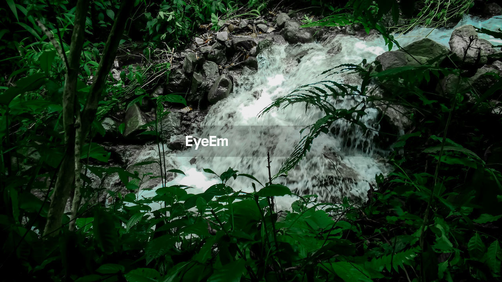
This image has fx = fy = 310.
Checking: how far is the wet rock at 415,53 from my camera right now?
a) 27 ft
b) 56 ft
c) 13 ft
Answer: c
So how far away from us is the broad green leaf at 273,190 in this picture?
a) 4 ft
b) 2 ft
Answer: a
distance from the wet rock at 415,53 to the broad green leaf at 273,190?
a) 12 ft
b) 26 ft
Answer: a
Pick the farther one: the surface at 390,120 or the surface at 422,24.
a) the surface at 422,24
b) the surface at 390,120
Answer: a
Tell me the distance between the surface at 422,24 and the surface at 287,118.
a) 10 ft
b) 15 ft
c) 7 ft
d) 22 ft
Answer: a
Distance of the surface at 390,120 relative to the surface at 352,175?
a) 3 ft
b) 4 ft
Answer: a
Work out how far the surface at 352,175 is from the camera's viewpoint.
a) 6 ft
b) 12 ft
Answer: b
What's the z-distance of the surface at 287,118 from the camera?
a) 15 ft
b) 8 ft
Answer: a
